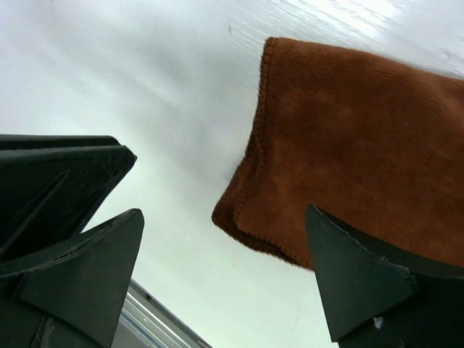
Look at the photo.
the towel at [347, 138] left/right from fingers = Right by 7 cm.
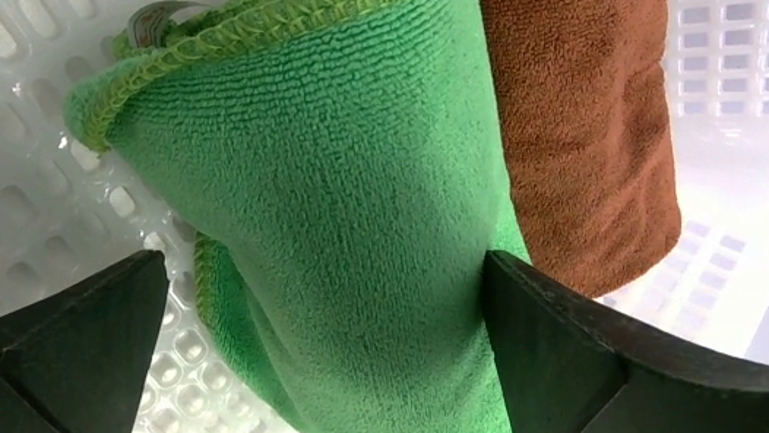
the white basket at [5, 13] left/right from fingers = Left by 7 cm.
